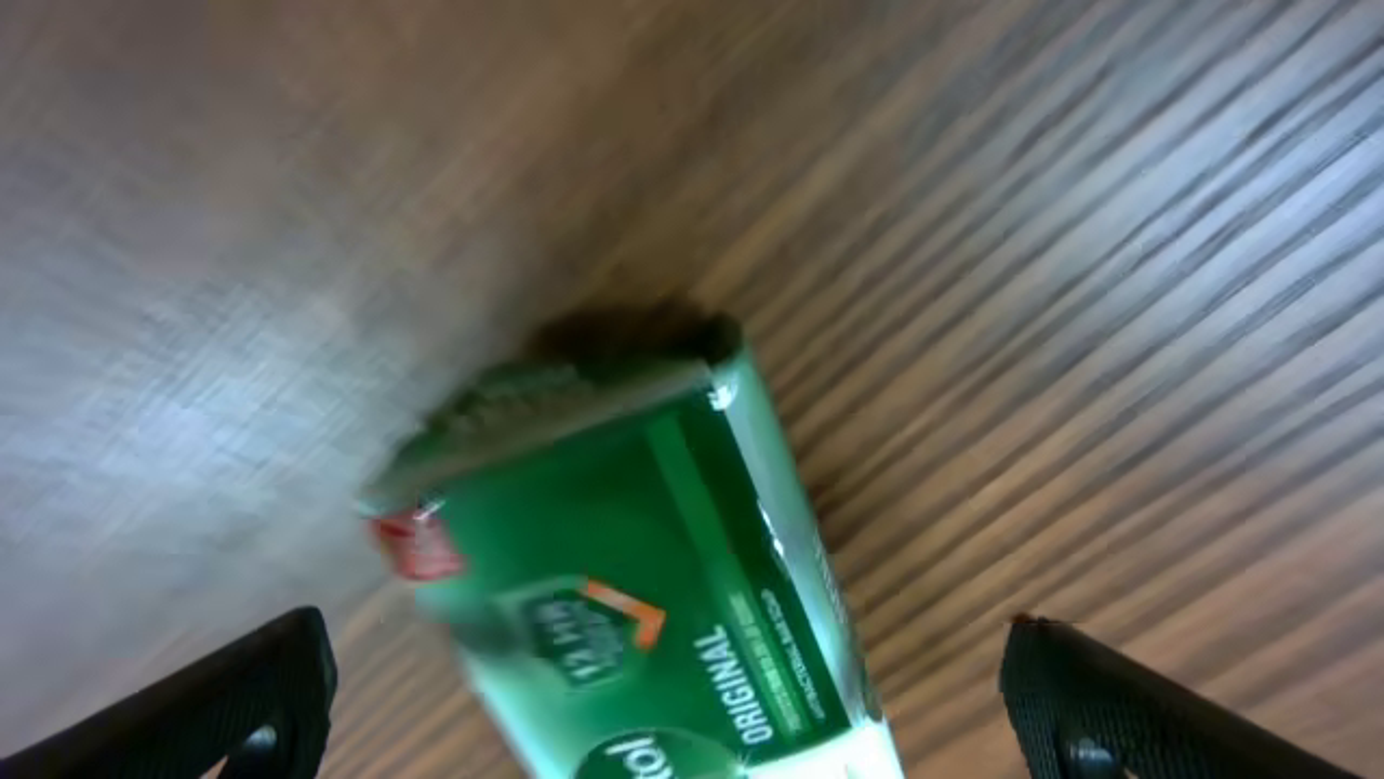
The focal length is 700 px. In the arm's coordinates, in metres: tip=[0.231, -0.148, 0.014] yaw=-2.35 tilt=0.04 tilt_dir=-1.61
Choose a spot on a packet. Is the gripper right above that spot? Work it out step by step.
Packet: pixel (630, 585)
Where the gripper would land: (683, 639)
Error right in the image ≈ -0.007 m
Error up in the image ≈ 0.010 m
Image right, in the arm's axes = (cos(yaw), sin(yaw)) = (cos(-2.35), sin(-2.35)) = (-0.703, -0.711)
Image up, in the arm's axes = (-sin(yaw), cos(yaw)) = (0.711, -0.703)
Move = error right × image right + error up × image up = -0.007 × (-0.703, -0.711) + 0.010 × (0.711, -0.703) = (0.012, -0.002) m
Goal = tip + move = (0.231, -0.148) + (0.012, -0.002) = (0.243, -0.150) m
Distance to move = √(0.012² + (-0.002)²) = 0.012 m
Lined up (within 0.02 m)? 0.012 < 0.02, so yes
